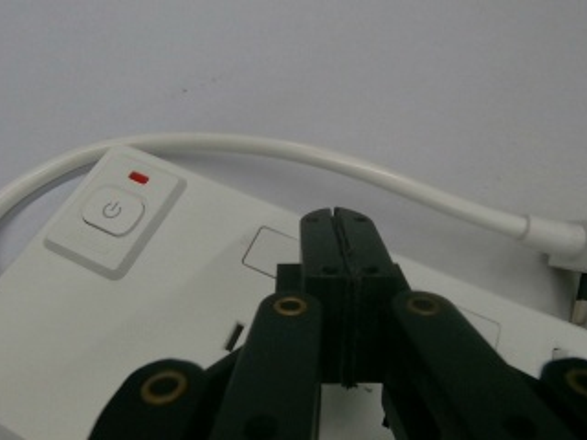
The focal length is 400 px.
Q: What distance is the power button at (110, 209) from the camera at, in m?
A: 0.121 m
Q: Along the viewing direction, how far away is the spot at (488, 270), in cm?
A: 14.5 cm
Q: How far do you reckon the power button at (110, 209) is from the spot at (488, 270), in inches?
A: 5.2 in
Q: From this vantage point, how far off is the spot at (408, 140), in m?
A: 0.172 m
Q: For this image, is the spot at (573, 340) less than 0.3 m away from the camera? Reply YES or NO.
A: YES
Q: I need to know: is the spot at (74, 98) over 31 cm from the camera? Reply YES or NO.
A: NO
